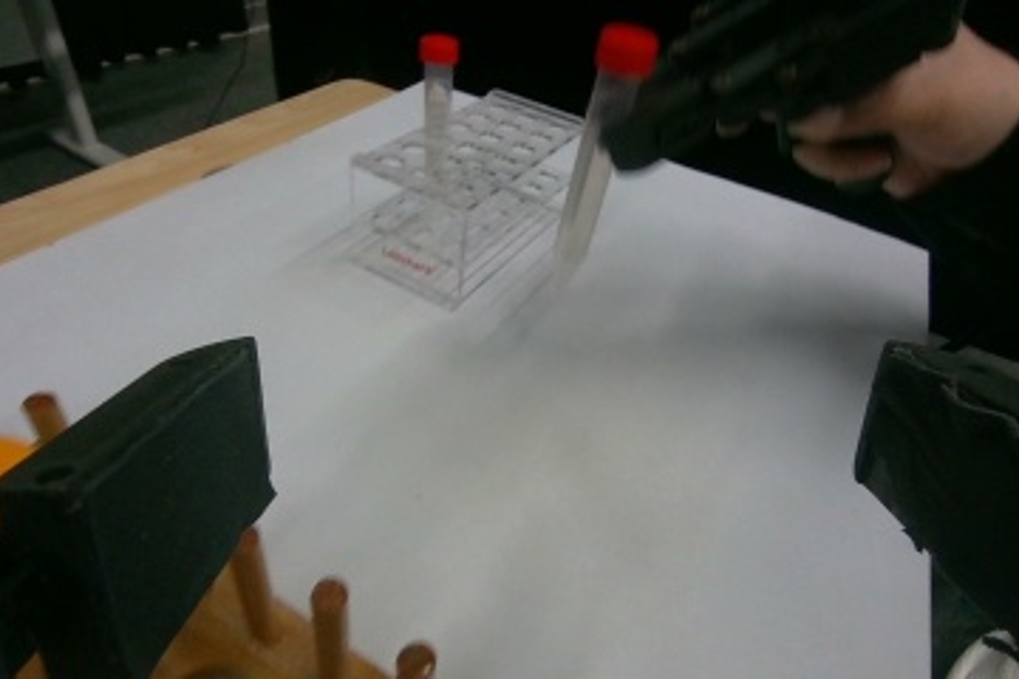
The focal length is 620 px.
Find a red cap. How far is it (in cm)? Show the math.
Position in the image: (626, 49)
Edge pixels: (598, 43), (655, 57)
Span in pixels = √((655 - 598)² + (57 - 43)²) = 59 px
Physical span ≈ 2.2 cm
Distance from the camera = focal length × physical span / span in pixels = 620 × 2.2 / 59 = 23.1 cm
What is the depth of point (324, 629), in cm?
16.3
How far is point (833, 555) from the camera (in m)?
0.274
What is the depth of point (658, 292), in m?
0.411
